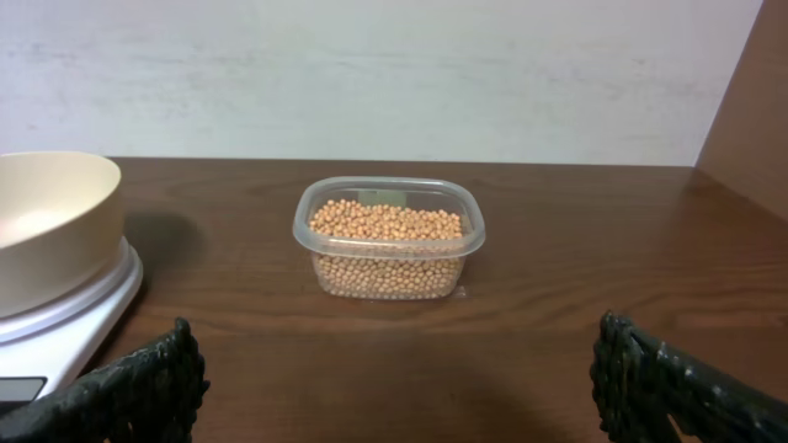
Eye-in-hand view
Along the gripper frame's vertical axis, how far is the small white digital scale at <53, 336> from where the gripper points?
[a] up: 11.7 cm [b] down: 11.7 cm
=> b
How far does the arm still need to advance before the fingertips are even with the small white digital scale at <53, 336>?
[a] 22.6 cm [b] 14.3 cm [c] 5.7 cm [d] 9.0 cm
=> b
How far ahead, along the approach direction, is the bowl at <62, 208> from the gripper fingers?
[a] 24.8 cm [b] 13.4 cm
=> a
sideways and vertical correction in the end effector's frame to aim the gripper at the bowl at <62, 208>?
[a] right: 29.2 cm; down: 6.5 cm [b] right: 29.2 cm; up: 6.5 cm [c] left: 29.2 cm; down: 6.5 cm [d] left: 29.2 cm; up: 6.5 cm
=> c
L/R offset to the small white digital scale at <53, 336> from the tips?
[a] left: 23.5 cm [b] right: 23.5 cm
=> a
